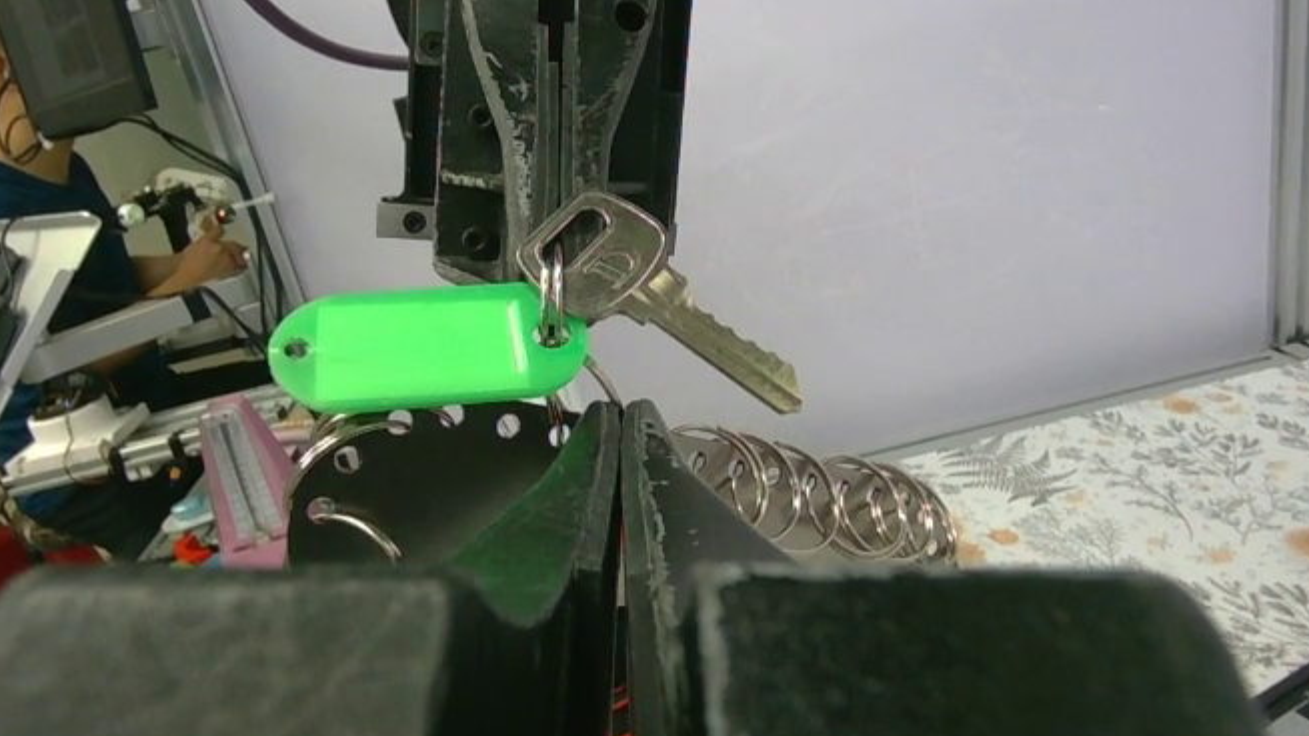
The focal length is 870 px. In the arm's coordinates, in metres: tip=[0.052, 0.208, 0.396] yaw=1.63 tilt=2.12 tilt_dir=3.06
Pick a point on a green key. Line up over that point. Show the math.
Green key: pixel (427, 347)
Spot straight below the gripper: below the image
Offset right in the image ~ -0.029 m
Offset up in the image ~ 0.001 m
Image right, in the arm's axes = (cos(yaw), sin(yaw)) = (cos(1.63), sin(1.63)) = (-0.059, 0.998)
Image up, in the arm's axes = (-sin(yaw), cos(yaw)) = (-0.998, -0.059)
Move = offset right * image right + offset up * image up = -0.029 * (-0.059, 0.998) + 0.001 * (-0.998, -0.059) = (0.001, -0.029) m
New position = tip + move = (0.052, 0.208) + (0.001, -0.029) = (0.053, 0.179) m
Distance to move = sqrt(0.001**2 + (-0.029)**2) = 0.029 m
Already lined up (within 0.02 m)? 0.029 >= 0.02, so no
